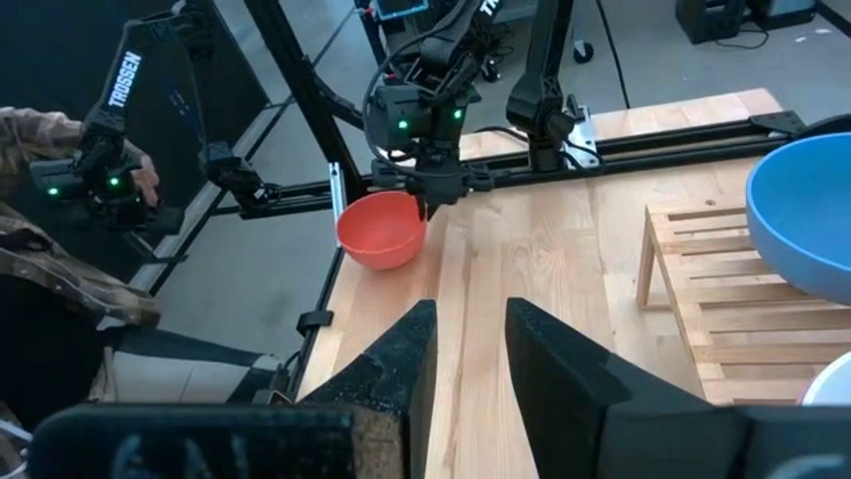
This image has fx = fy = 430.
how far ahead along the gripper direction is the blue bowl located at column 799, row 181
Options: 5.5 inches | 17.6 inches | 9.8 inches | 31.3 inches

9.8 inches

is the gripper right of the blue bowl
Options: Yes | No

No

